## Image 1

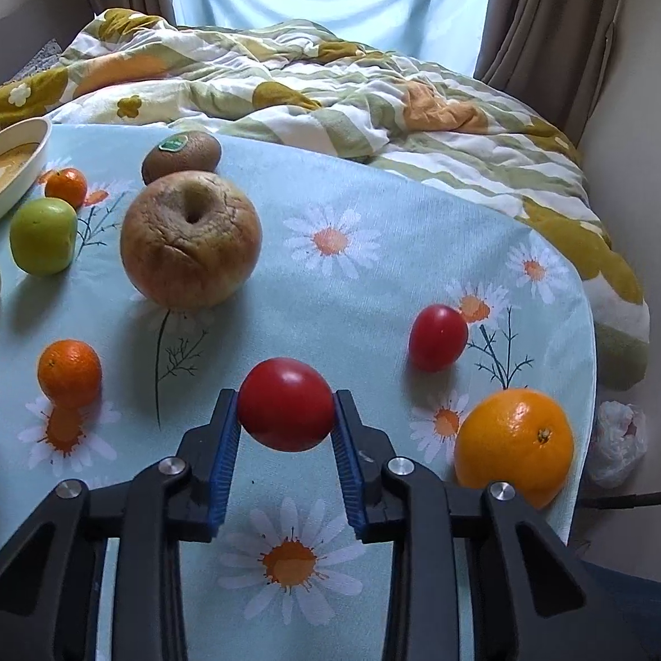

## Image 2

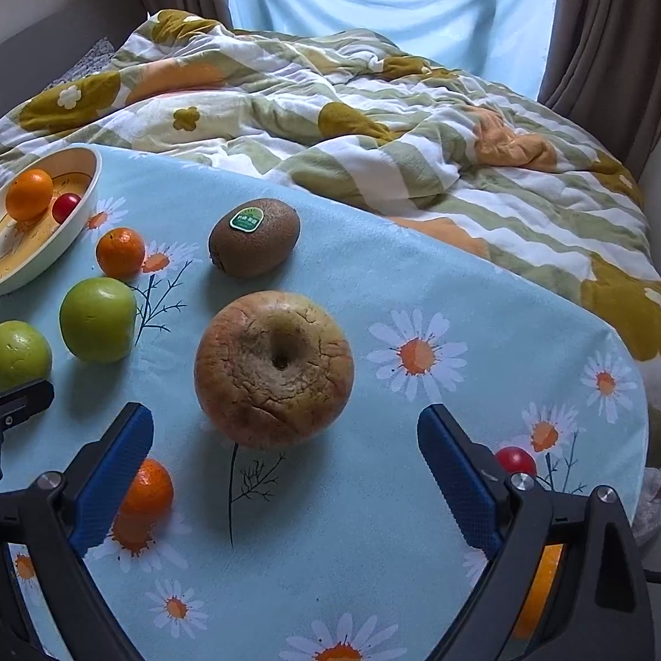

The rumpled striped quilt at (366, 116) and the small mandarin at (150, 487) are 26.0 in apart.
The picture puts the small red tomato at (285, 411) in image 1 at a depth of 3.9 in.
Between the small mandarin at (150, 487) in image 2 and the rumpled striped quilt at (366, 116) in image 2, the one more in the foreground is the small mandarin.
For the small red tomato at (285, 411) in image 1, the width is 1.3 in.
